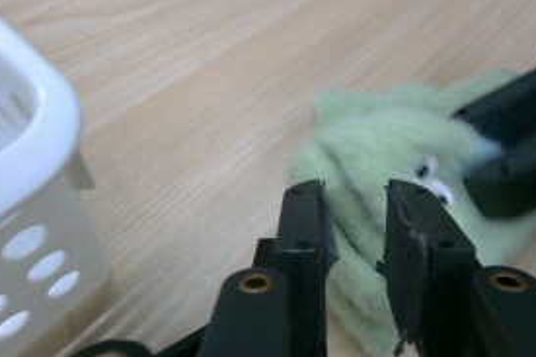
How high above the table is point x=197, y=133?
0.0 centimeters
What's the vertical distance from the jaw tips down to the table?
5.1 centimeters
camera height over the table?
14.7 centimeters
